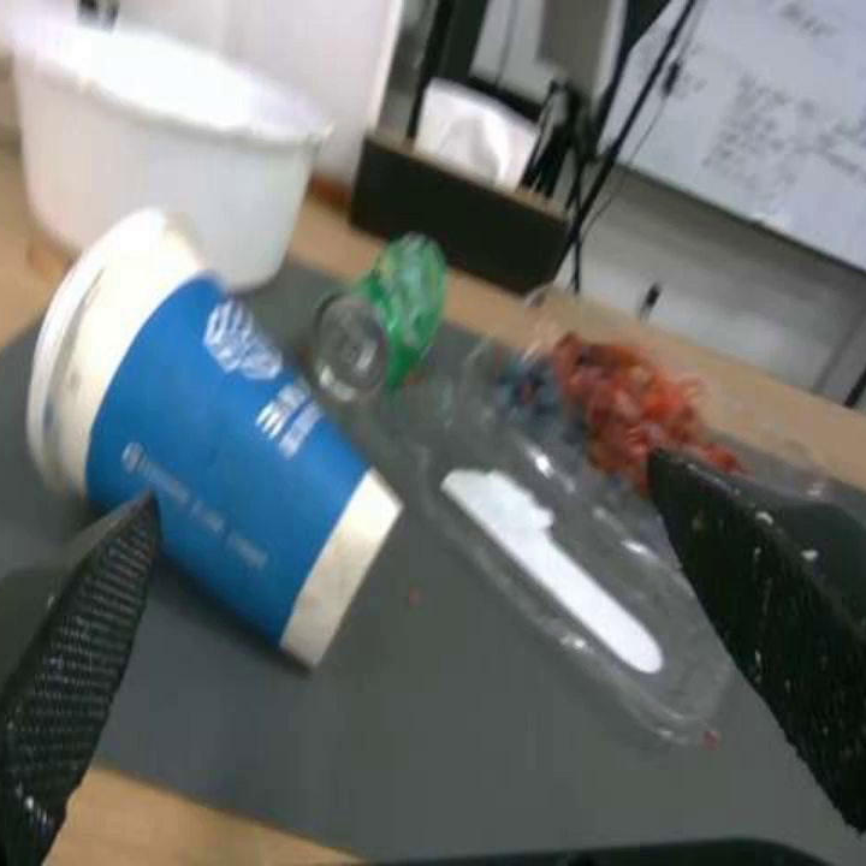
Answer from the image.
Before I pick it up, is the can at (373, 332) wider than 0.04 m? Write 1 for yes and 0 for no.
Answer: 1
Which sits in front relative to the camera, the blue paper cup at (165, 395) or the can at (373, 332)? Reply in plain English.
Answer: The blue paper cup.
